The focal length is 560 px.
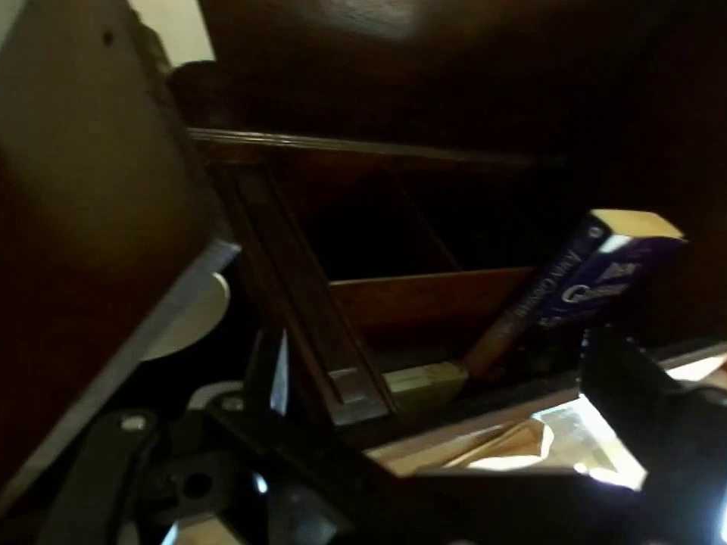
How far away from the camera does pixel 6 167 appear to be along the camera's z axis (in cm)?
24.0

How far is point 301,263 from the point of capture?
366 millimetres

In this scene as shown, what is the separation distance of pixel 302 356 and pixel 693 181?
1.331 ft

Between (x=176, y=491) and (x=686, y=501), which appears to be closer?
(x=686, y=501)

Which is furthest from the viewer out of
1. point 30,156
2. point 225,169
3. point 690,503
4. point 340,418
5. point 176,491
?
point 225,169

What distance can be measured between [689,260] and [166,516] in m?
0.524

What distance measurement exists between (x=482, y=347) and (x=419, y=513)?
1.509ft

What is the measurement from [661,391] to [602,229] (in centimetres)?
32.9

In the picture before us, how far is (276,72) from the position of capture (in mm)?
373

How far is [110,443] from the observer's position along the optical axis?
9.8 cm

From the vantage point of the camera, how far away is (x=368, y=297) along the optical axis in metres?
0.385

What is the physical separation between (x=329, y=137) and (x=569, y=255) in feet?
0.700

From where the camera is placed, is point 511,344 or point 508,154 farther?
point 508,154

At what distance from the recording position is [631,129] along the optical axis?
21.99 inches

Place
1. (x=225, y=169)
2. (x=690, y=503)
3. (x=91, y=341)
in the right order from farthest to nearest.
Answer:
(x=225, y=169) → (x=91, y=341) → (x=690, y=503)

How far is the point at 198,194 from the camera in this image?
0.142 meters

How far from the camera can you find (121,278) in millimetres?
160

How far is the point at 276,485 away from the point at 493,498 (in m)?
0.036

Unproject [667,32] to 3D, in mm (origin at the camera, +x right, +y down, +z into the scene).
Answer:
(276, -219, 524)

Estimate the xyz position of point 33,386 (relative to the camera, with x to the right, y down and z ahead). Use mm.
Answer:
(-112, 39, 183)

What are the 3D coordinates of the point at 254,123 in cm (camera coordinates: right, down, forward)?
(-7.9, -10.7, 39.6)

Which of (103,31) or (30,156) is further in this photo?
(30,156)

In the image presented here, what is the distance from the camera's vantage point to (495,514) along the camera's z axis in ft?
0.286
